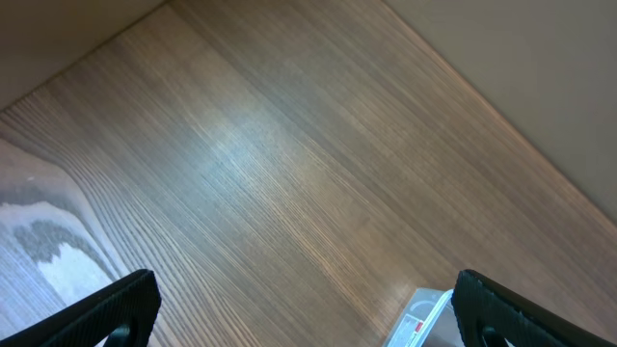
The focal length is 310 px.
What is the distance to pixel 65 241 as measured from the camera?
41.9 centimetres

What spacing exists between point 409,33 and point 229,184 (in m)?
0.394

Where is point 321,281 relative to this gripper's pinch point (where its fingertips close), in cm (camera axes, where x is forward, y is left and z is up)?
(33.7, -1.8, -11.5)

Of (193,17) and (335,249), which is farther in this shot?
(193,17)

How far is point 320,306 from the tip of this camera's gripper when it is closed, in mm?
361

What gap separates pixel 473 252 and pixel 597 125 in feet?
0.771

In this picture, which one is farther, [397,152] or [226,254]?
[397,152]

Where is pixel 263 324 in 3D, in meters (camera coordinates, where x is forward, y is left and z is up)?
(0.415, 0.061, -0.200)

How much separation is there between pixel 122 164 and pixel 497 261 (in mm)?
565

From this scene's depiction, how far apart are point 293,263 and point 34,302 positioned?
0.338 metres

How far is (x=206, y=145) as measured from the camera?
18.21 inches

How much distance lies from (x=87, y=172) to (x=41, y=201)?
0.226 feet

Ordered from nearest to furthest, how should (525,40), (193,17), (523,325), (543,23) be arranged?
(523,325)
(543,23)
(525,40)
(193,17)

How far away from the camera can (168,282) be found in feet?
1.368

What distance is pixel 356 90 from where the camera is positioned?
503 mm

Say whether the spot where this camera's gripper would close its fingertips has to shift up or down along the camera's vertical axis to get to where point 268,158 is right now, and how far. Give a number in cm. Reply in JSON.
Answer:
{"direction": "up", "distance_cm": 5.7}

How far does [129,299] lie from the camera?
0.080 m

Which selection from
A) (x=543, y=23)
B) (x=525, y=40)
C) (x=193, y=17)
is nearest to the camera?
(x=543, y=23)

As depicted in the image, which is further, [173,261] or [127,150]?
[127,150]

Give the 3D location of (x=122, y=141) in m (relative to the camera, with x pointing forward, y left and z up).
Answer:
(0.454, 0.272, 0.048)

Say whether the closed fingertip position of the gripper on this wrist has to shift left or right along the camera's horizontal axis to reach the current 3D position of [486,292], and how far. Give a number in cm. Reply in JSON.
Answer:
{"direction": "right", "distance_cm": 4.6}

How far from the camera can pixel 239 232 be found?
0.438 metres

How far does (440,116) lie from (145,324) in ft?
1.670

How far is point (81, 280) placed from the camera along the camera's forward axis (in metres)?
0.410

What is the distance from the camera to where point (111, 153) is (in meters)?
0.449

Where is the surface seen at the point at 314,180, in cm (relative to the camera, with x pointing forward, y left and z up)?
(46.3, -0.8, -0.9)

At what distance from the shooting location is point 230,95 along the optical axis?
1.584 feet
